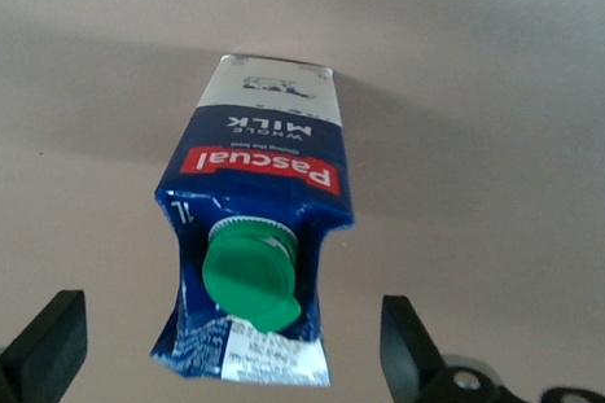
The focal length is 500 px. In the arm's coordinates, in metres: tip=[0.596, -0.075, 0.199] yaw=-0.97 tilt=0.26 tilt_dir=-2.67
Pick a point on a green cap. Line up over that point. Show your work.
Green cap: at (251, 253)
Spot straight below the gripper: (234, 319)
Offset right in the image ~ 0.007 m
Offset up in the image ~ 0.024 m
Image right, in the arm's axes = (cos(yaw), sin(yaw)) = (cos(-0.97), sin(-0.97)) = (0.565, -0.825)
Image up, in the arm's axes = (-sin(yaw), cos(yaw)) = (0.825, 0.565)
Move = offset right * image right + offset up * image up = 0.007 * (0.565, -0.825) + 0.024 * (0.825, 0.565) = (0.024, 0.008) m
Goal = tip + move = (0.596, -0.075) + (0.024, 0.008) = (0.620, -0.067) m
Length of the move = sqrt(0.024**2 + 0.008**2) = 0.025 m
Lined up already (within 0.02 m)? 0.025 >= 0.02, so no
